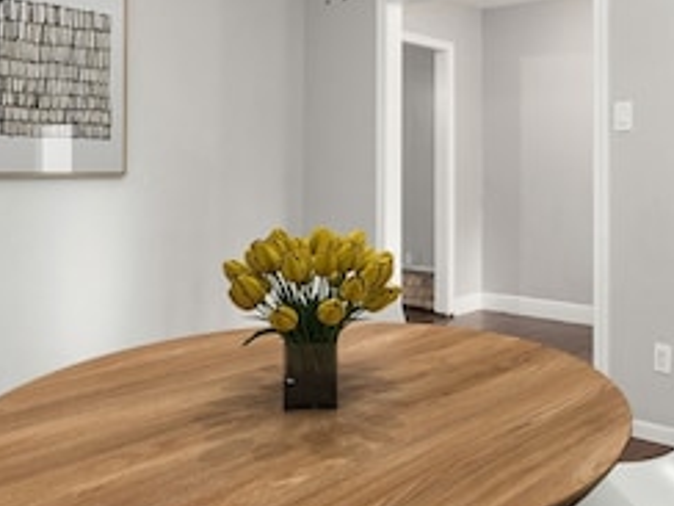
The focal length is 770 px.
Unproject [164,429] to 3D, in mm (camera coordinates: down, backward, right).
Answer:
(293, -1408, -284)

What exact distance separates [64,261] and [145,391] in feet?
7.51

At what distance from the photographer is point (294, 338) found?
4.85 feet

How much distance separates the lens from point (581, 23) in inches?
207

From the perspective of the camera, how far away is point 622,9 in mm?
3110

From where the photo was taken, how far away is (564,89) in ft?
17.8

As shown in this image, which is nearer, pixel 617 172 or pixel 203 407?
pixel 203 407

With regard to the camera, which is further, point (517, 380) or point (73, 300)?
point (73, 300)

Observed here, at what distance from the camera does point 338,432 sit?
1.37 m

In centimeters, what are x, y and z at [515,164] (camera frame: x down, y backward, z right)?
(-70, -582, 140)

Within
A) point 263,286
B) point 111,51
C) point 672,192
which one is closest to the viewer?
point 263,286

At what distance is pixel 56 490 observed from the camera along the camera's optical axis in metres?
1.17

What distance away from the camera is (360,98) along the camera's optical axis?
14.3 ft

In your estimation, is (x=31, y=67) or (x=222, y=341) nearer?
(x=222, y=341)

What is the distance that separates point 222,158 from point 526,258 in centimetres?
265

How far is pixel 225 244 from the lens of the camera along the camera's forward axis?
4333 mm

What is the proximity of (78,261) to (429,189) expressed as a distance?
3.24 meters

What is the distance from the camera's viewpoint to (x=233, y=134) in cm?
433

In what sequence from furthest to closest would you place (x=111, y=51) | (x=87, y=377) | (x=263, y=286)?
(x=111, y=51)
(x=87, y=377)
(x=263, y=286)

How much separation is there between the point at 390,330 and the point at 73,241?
2.11 metres

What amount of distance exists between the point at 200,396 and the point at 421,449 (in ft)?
1.68

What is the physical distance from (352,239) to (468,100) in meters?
4.65

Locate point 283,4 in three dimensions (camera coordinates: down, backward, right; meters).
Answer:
(-1.49, -4.51, -0.30)
